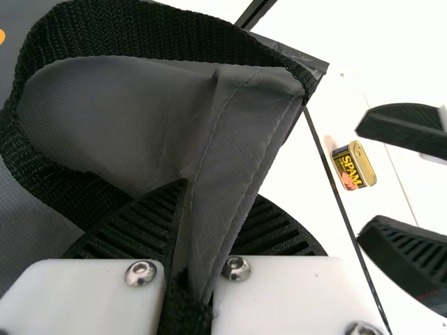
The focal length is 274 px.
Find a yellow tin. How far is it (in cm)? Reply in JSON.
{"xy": [355, 166], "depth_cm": 54.9}
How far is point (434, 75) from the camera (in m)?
0.652
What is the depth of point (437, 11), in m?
0.602
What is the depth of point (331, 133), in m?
0.618
